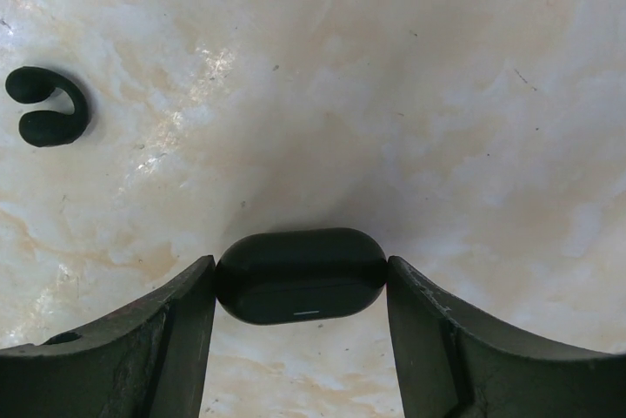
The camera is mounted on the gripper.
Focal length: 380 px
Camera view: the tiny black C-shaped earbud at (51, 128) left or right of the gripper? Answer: Left.
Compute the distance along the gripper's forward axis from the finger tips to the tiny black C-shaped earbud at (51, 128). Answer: 2.4 centimetres.
